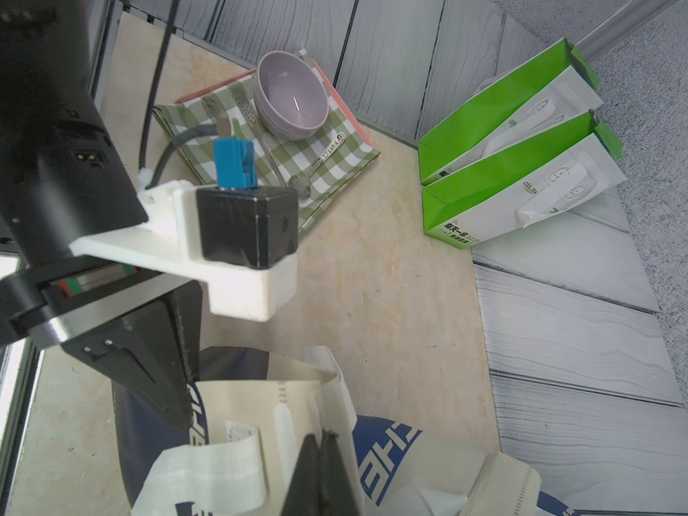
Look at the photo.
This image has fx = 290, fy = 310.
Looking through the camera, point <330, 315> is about 42 cm away.
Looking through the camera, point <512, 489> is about 18 cm away.
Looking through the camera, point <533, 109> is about 47 cm away.
